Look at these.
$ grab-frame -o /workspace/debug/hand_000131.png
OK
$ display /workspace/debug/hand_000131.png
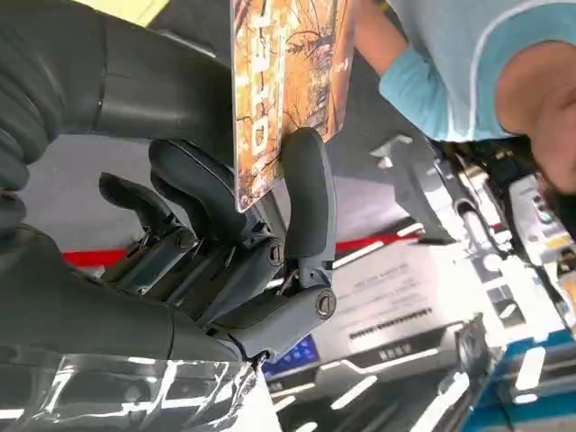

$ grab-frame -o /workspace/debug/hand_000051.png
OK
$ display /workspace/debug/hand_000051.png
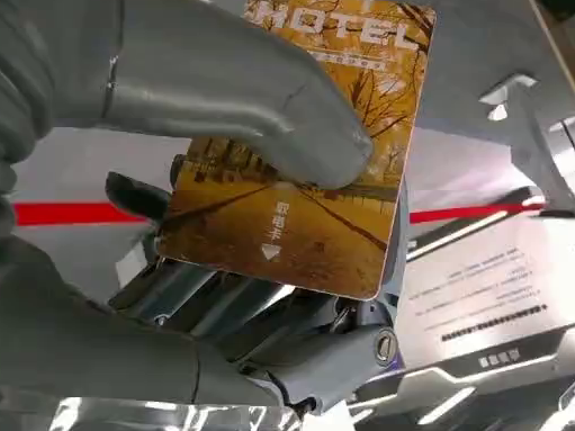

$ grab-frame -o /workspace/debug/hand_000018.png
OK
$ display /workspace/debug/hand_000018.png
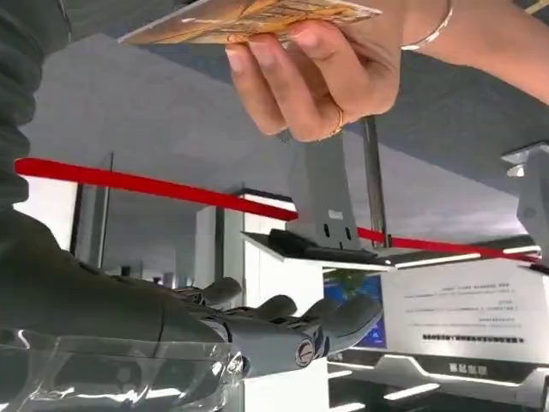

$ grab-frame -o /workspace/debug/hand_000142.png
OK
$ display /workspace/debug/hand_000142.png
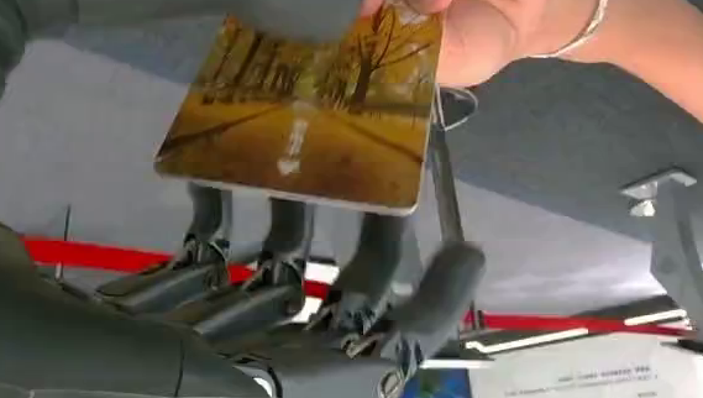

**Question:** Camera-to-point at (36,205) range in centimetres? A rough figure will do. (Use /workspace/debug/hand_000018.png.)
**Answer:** 289 centimeters

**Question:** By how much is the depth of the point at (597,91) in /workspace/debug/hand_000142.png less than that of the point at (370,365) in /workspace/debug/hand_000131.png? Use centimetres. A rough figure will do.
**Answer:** 567 centimeters

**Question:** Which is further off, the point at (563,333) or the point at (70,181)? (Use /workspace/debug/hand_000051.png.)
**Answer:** the point at (563,333)

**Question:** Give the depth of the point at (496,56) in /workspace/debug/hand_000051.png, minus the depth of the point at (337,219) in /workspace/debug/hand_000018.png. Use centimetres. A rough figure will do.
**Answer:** 142 centimeters

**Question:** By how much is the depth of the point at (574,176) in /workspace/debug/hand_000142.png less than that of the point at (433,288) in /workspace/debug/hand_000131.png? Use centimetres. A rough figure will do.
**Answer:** 434 centimeters

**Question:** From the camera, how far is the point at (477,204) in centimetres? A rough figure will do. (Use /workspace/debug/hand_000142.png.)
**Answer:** 318 centimeters

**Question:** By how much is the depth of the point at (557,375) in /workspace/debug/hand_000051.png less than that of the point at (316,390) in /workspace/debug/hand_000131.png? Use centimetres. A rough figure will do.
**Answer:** 185 centimeters

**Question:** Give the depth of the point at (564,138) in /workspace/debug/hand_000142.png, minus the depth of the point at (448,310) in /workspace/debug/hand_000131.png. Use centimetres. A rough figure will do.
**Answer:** -460 centimeters

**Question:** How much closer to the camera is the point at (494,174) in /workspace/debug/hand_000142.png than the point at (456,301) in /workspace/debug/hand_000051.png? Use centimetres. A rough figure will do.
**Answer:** 487 centimeters

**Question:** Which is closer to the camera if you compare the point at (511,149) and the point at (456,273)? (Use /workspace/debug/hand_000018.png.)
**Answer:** the point at (511,149)

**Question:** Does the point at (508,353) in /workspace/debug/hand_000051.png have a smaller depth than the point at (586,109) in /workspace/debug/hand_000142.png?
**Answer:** no

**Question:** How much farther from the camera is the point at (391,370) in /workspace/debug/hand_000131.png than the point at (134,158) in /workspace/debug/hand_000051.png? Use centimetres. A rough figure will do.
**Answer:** 489 centimeters

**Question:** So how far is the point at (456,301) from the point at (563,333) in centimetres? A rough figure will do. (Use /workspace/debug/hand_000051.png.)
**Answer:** 168 centimeters

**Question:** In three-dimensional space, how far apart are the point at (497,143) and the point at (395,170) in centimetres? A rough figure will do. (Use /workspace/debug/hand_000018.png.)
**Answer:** 81 centimeters

